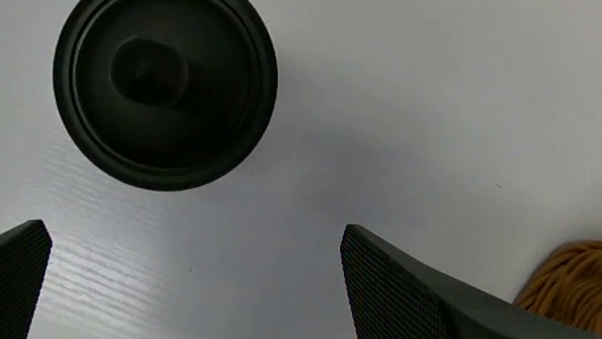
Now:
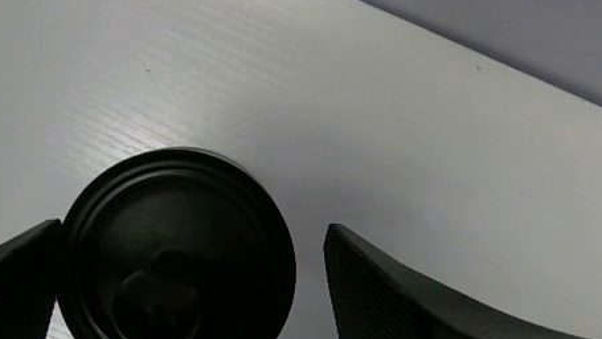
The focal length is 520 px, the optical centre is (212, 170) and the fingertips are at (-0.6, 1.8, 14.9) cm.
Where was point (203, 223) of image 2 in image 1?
[192, 31]
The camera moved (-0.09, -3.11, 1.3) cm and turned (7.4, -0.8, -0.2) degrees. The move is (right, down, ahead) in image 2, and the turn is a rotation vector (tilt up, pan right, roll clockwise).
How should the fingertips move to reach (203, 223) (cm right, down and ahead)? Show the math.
Same point in image 1: (192, 31)
Lens distortion: small
Without the rotation = (192, 31) rotated by (-7.4, 0.8, 0.2) degrees = (200, 101)
Parallax in y = 101 − 223 = -122 px
Pixels from centre = 101 − 170 = -69 px
Depth = (focal length × move down − pixels from centre × move ahead) ÷ parallax = (520 × (-3.11) − (-69) × 1.3) ÷ (-122) = (-1617.2 − (-89.7)) ÷ (-122) = -1527.5 ÷ (-122) = 12.5 cm
Right of the camera = (x − centre x) × depth ÷ focal length = (203 − 212) × 12.5 ÷ 520 = -0.2 cm
Down from the camera = (y − centre y) × depth ÷ focal length = (223 − 170) × 12.5 ÷ 520 = 1.3 cm
Offset = (right, down, depth) − fingertips = (-0.2, 1.3, 12.5) − (-0.6, 1.8, 14.9) = (0.4, -0.5, -2.4) cm
If I closed now, would that point be between the fingertips? no
